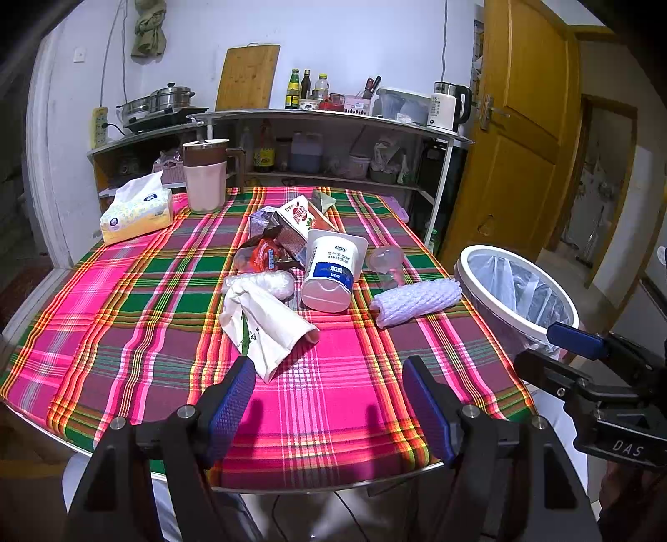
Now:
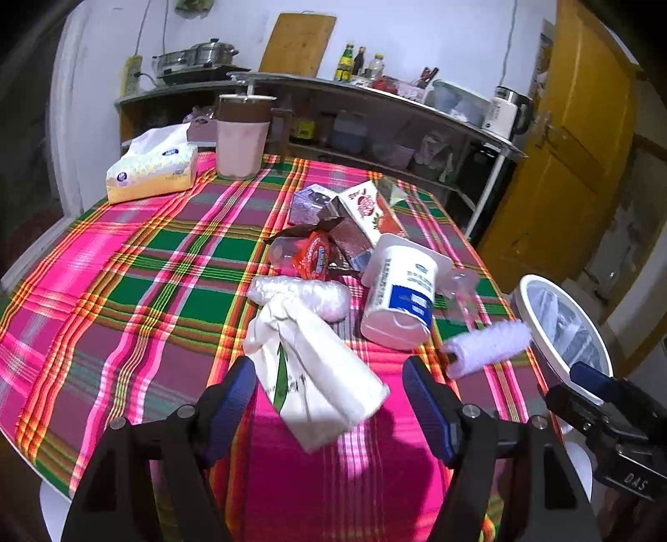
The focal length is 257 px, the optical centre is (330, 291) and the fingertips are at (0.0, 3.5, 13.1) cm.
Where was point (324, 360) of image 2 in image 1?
[267, 312]
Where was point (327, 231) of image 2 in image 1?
[273, 238]
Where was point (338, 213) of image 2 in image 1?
[278, 223]
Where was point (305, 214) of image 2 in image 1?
[259, 230]
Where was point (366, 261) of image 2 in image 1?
[305, 254]
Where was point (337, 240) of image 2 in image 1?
[283, 243]
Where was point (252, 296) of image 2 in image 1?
[225, 291]
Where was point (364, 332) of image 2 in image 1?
[306, 302]
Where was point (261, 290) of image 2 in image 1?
[230, 285]
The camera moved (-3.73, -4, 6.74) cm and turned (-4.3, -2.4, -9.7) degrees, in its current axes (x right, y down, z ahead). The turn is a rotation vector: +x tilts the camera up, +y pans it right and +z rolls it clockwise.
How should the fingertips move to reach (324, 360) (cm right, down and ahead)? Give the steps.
Match in image 1: (267, 312)
Lens distortion: small
With the camera's turn undone = (267, 312) rotated by (4.3, 2.4, 9.7) degrees = (277, 283)
Disparity in y = 283 - 360 = -77 px
Pixels from centre = 283 - 291 = -8 px
Depth = (focal length × move down - pixels from centre × move ahead) / disparity = (257 × (-4) - (-8) × 6.74) / (-77) = (-1028 - (-53.92)) / (-77) = -974.08 / (-77) = 12.7 cm
Right of the camera = (x - centre x) × depth / focal length = (324 - 330) × 12.7 / 257 = -0.3 cm
Down from the camera = (y - centre y) × depth / focal length = (360 - 291) × 12.7 / 257 = 3.4 cm
Offset = (right, down, depth) - fingertips = (-0.3, 3.4, 12.7) - (0.0, 3.5, 13.1) = (-0.3, -0.1, -0.4) cm
Between the fingers? yes
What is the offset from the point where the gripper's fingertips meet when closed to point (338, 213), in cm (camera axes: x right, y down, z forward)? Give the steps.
Match in image 1: (278, 223)
Lens distortion: small
With the camera's turn undone = (278, 223) rotated by (4.3, 2.4, 9.7) degrees = (302, 195)
Disparity in x = 302 - 338 = -36 px
Pixels from centre = 302 - 330 = -28 px
Depth = (focal length × move right - pixels from centre × move ahead) / disparity = (257 × (-3.73) - (-28) × 6.74) / (-36) = (-958.61 - (-188.72)) / (-36) = -769.89 / (-36) = 21.4 cm
Right of the camera ≈ 0.6 cm
Down from the camera ≈ -6.7 cm
Offset = (right, down, depth) - fingertips = (0.6, -6.7, 21.4) - (0.0, 3.5, 13.1) = (0.6, -10.2, 8.3) cm
Between the fingers? no
